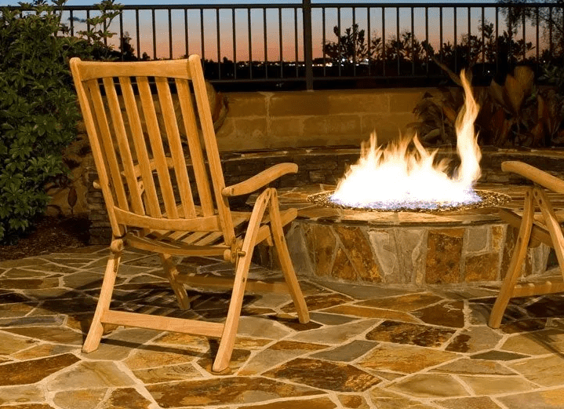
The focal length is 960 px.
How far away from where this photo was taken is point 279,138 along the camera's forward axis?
28.0ft

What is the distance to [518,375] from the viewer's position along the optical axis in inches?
142

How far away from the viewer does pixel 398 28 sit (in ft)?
29.2

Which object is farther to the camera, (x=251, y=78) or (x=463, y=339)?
(x=251, y=78)

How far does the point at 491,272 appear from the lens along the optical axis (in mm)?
5084

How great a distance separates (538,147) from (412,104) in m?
1.48

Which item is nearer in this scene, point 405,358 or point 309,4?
point 405,358

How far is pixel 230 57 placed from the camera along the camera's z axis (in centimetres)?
911

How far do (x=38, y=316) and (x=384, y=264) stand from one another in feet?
5.86

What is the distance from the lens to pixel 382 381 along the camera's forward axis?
3578 mm

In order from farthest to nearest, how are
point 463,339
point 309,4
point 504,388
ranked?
point 309,4 → point 463,339 → point 504,388

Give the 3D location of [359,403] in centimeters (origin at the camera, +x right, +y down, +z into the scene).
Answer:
(27, 70, 335)

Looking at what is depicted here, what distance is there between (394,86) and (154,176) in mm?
3566

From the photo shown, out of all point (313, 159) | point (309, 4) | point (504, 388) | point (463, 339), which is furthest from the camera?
point (309, 4)

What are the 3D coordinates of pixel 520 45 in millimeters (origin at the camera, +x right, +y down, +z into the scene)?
(2392, -1590, 9507)

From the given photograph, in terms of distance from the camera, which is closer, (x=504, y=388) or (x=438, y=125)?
(x=504, y=388)

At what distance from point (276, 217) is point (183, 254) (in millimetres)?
490

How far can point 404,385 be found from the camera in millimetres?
3536

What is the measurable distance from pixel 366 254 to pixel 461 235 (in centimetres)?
51

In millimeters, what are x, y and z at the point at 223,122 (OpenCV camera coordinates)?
(-496, -699, 8211)

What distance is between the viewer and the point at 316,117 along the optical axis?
8.64m

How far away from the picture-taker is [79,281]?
17.9 feet

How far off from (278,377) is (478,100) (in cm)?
541
